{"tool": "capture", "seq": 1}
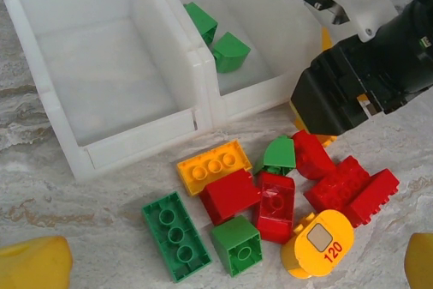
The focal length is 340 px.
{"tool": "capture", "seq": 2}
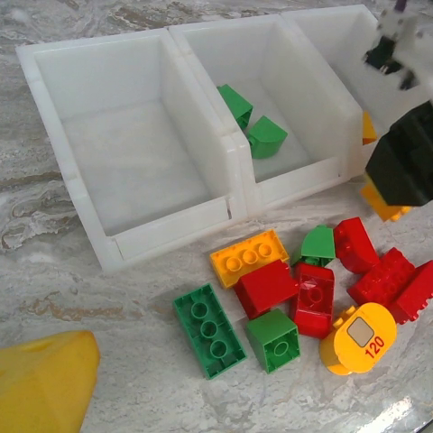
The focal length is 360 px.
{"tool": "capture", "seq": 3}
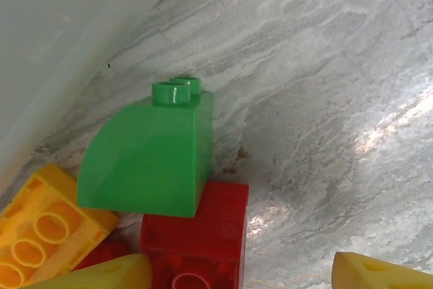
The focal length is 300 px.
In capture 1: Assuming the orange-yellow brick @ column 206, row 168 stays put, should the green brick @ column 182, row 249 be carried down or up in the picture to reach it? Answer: up
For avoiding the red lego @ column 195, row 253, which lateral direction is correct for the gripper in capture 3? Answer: right
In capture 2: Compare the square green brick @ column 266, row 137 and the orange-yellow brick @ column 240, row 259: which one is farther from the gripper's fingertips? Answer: the square green brick
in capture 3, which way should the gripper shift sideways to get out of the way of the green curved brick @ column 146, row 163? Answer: right
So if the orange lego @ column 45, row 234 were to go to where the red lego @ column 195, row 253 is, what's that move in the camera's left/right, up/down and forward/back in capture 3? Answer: right 5.6 centimeters; down 0.1 centimeters; back 1.7 centimeters
